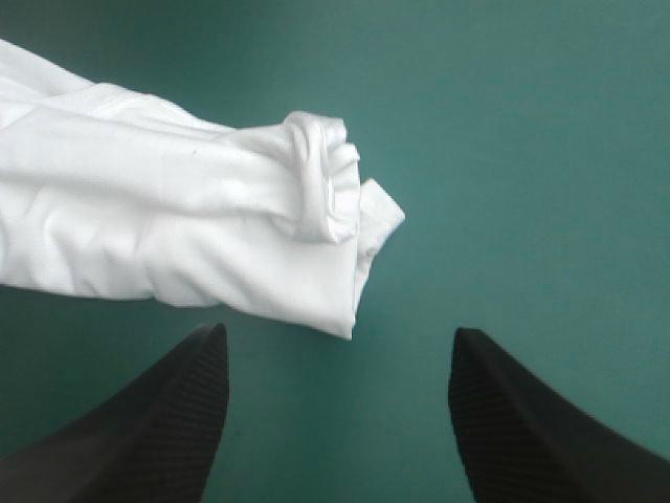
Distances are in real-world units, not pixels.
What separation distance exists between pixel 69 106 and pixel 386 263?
0.213 m

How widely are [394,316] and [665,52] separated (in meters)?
0.254

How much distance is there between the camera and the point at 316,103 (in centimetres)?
33.7

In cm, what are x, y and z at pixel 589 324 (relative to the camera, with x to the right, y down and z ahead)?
(16.4, 6.2, 33.4)

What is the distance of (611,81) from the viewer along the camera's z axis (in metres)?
0.347

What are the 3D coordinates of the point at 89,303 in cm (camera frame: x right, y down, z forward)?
(-15.0, 4.7, 32.0)

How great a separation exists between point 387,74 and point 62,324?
257 mm

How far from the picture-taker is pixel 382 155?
13.25 inches

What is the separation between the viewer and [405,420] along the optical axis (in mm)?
324

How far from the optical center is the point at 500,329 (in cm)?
33.1

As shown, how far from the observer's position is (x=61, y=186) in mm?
290

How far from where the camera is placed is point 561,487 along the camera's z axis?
0.068 m

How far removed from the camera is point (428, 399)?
1.069 feet

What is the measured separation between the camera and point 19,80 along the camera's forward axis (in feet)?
1.052

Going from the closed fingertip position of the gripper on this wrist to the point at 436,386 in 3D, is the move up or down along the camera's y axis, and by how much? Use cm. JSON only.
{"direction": "down", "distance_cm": 6.8}

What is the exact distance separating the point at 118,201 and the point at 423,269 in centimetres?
18.7

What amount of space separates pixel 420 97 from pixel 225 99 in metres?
0.127

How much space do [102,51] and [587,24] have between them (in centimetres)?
31.9

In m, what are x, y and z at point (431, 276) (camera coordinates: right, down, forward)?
(0.063, 0.031, 0.332)

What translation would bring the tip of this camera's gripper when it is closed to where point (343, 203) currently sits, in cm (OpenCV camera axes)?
(0.4, -4.5, 16.4)

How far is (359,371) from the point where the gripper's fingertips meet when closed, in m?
0.211

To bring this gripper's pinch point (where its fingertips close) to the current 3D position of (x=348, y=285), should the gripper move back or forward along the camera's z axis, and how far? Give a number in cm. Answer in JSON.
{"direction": "forward", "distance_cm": 16.7}
